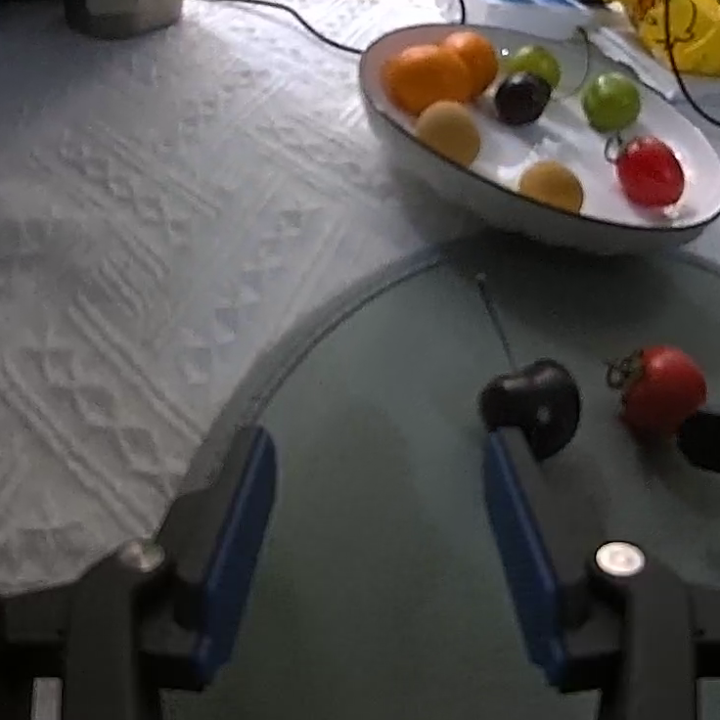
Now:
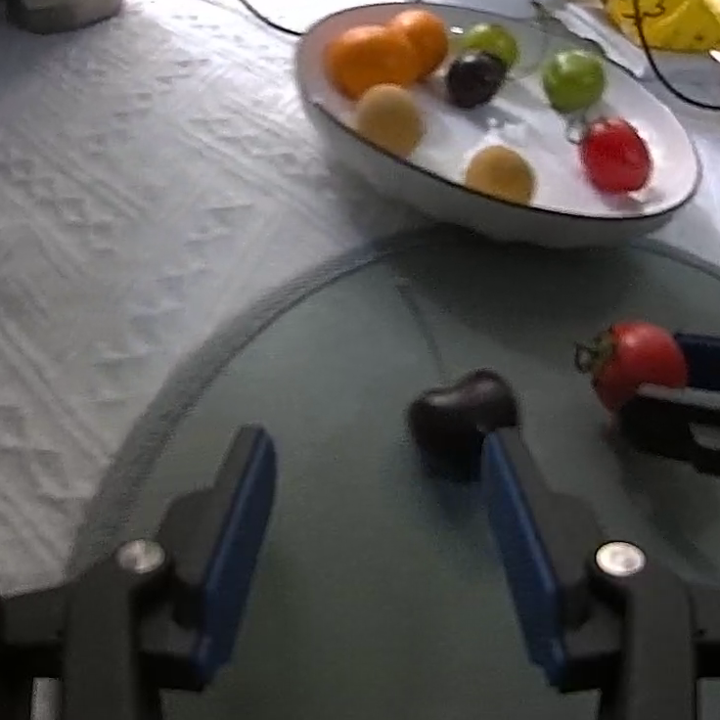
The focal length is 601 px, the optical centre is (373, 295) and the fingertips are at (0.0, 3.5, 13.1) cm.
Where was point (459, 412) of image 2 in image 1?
[528, 396]
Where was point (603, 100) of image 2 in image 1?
[638, 120]
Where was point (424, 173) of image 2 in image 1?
[485, 182]
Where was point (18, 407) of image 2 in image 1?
[105, 388]
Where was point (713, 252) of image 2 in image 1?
out of view
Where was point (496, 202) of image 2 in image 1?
[550, 211]
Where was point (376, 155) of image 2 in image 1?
[441, 163]
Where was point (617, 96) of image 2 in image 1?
[651, 117]
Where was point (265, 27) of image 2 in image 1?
[320, 43]
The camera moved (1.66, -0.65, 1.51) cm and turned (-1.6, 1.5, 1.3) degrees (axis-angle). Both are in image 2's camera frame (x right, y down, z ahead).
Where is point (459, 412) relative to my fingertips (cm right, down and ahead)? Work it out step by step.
In image 1: (528, 396)
Lens distortion: too large to triangulate
Depth by eye ~ 13.5 cm
Right of the camera = (x - centre x) * depth / focal length = (459 - 373) * 13.5 / 601 = 1.9 cm
Down from the camera = (y - centre y) * depth / focal length = (412 - 295) * 13.5 / 601 = 2.6 cm
From the fingertips = (right, down, depth) - fingertips = (1.9, 2.6, 13.5) - (0.0, 3.5, 13.1) = (1.9, -0.9, 0.4) cm
Would the fingertips close on that exact spot? maybe
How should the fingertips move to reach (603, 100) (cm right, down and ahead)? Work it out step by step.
In image 1: (638, 120)
Lens distortion: too large to triangulate
Depth by eye ~ 27.8 cm
Right of the camera ~ 11.7 cm
Down from the camera ~ -9.9 cm
From the fingertips = (right, down, depth) - fingertips = (11.7, -9.9, 27.8) - (0.0, 3.5, 13.1) = (11.7, -13.4, 14.7) cm
Would the fingertips close on that exact spot? no
